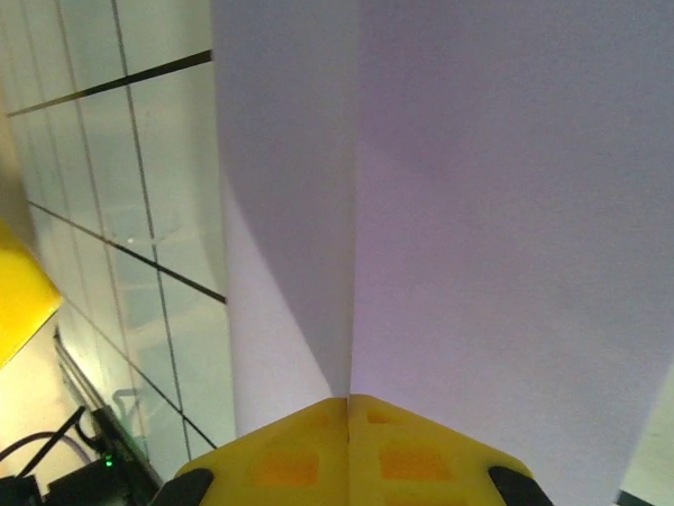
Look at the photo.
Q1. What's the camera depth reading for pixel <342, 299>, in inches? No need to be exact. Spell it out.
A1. five inches

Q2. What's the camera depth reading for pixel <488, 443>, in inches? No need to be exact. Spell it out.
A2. four inches

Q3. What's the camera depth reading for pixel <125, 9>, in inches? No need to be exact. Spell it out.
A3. eight inches

